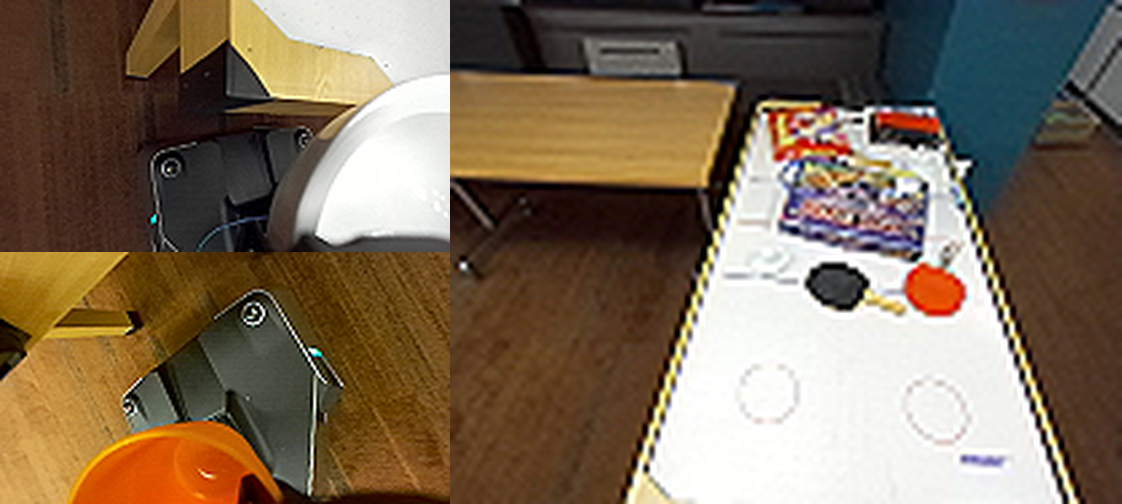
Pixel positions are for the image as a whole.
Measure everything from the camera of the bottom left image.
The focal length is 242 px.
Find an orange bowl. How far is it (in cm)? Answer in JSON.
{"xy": [167, 467], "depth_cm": 15.6}
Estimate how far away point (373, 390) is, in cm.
74.5
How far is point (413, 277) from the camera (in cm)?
65.2
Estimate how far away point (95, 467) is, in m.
0.127
